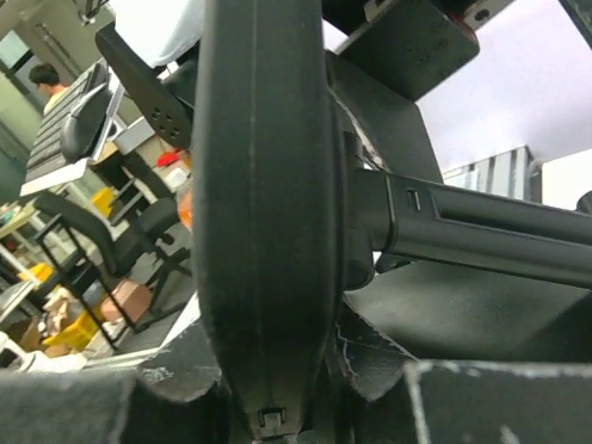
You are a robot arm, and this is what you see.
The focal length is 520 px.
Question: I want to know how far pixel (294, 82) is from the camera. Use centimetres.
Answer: It's 6.3 centimetres away.

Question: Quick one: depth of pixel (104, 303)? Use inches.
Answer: 119.8 inches.

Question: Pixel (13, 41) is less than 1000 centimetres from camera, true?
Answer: Yes

